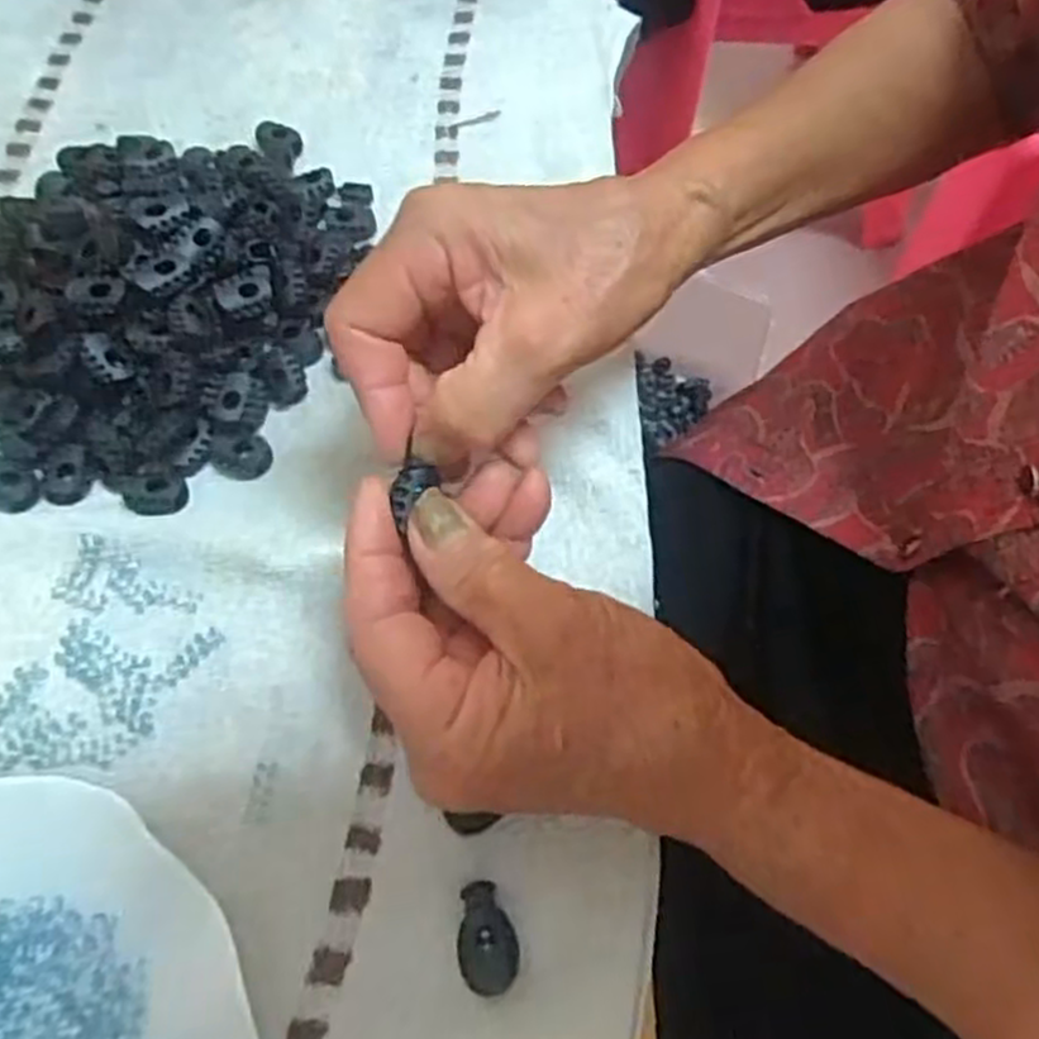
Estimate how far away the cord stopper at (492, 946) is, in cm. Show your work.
Edge pixels: (486, 880), (485, 999)
True span ≈ 3.5 cm
Apparent span = sqrt((486 - 485)^2 + (999 - 880)^2) = 119 px
Focal length ≈ 910 px
Depth = focal length * true span / apparent span = 910 * 3.5 / 119 = 26.8 cm
